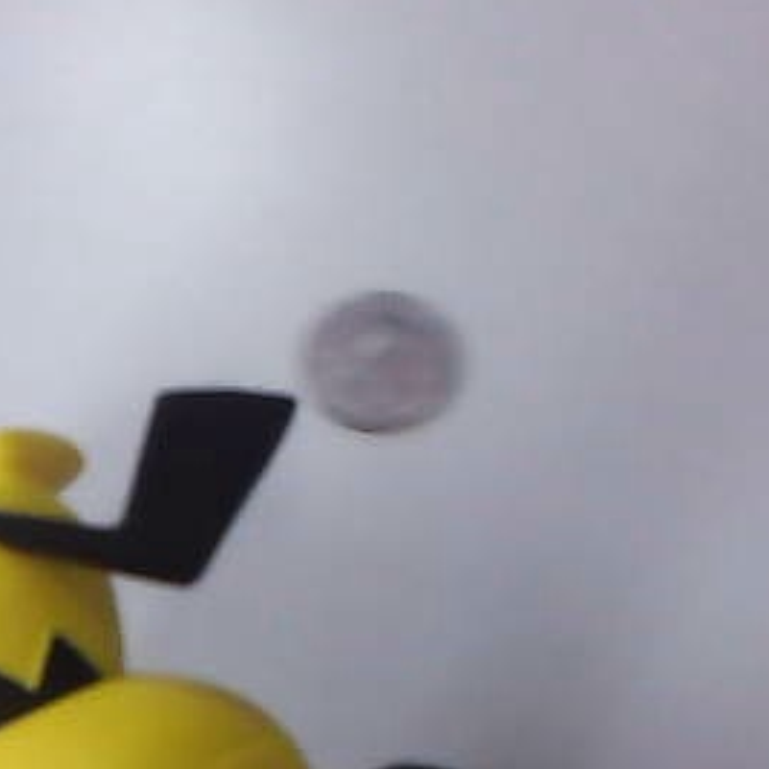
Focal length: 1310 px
> What depth does the camera see the silver coin at pixel [378, 352] at?
16.3 cm or so.
> Is the breadth of the silver coin at pixel [378, 352] smaller than 4 cm? Reply YES or NO.
YES
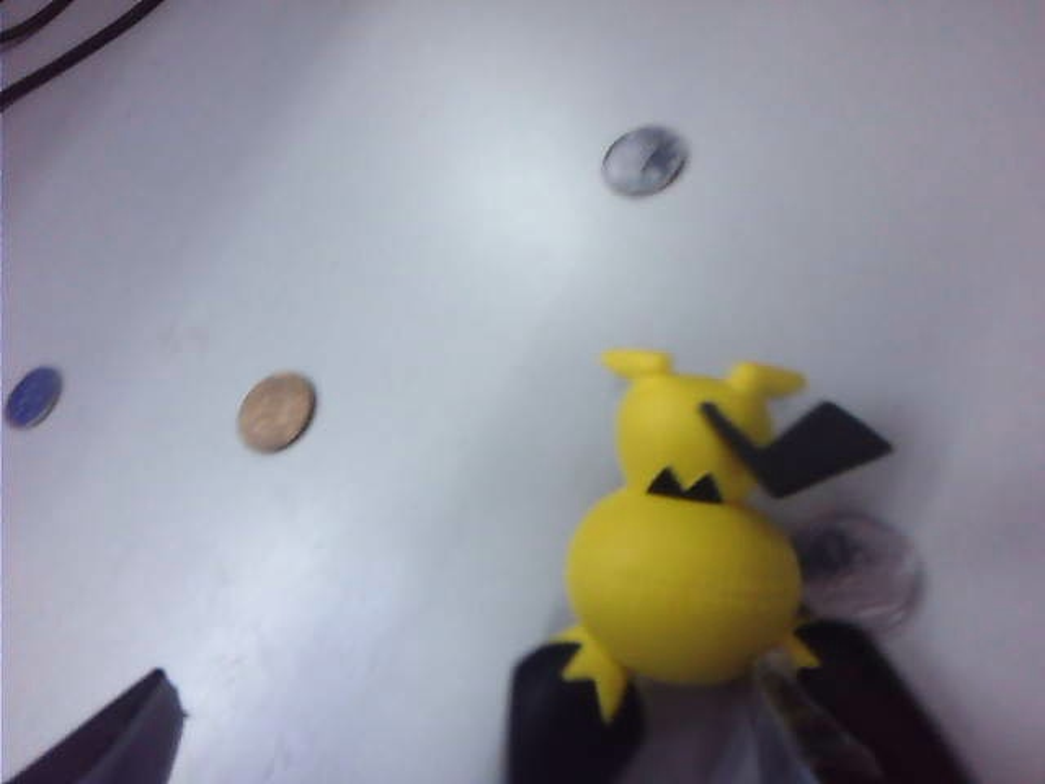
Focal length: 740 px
> What depth does the camera see the coin at pixel [278, 409] at?
17.6 cm or so.
